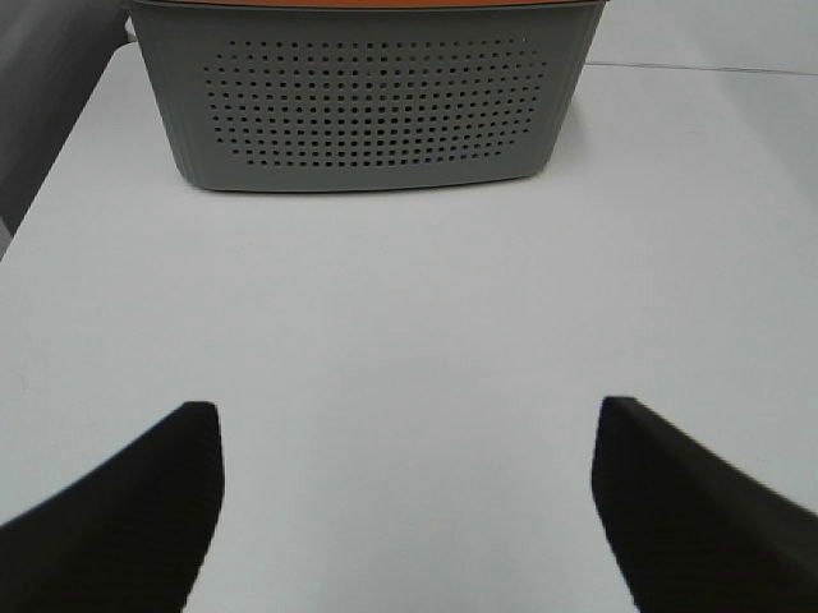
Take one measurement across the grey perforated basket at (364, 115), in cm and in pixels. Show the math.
Actual size ≈ 32.3 cm
Opposite edges: (155, 96), (571, 96)
Size in pixels = 571 - 155 = 416 px
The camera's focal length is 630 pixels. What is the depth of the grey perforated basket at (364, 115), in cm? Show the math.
Distance = focal length * actual size / size in pixels = 630 * 32.3 / 416 = 48.9 cm
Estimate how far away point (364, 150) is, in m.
0.506
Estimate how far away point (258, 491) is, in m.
0.370
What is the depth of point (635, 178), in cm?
58.9
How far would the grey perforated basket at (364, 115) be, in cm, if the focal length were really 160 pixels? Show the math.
Distance = focal length * actual size / size in pixels = 160 * 32.3 / 416 = 12.4 cm
